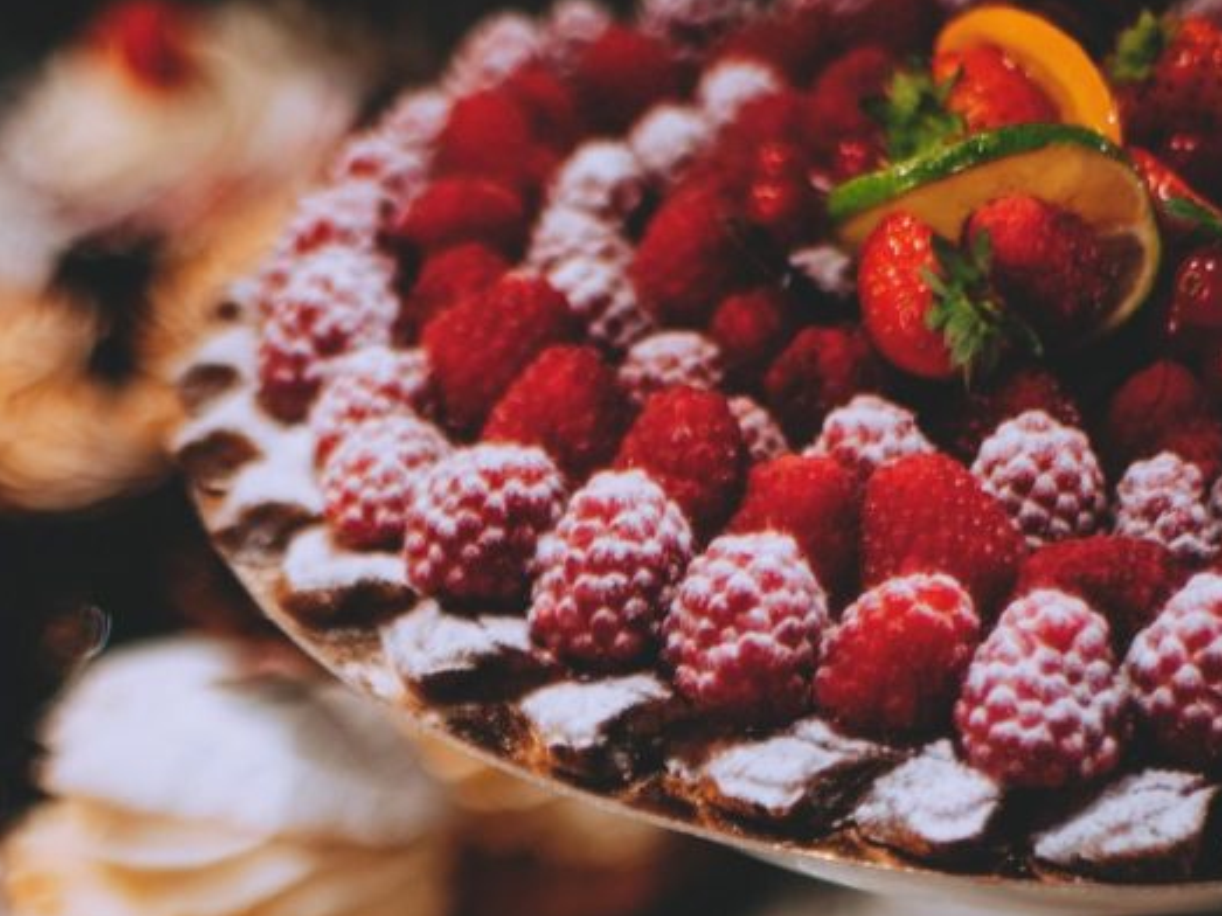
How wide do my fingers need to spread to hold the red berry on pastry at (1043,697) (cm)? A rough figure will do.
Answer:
That'd be about 2 centimetres.
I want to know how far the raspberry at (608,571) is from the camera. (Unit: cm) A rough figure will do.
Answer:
Around 34 centimetres.
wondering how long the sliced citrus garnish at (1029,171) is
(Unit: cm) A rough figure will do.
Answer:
Roughly 4 centimetres.
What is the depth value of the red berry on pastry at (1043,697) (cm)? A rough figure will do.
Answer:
The depth is 32 centimetres.
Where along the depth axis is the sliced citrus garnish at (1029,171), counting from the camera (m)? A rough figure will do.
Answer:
About 0.36 metres.
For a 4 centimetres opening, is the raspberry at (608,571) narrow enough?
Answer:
yes
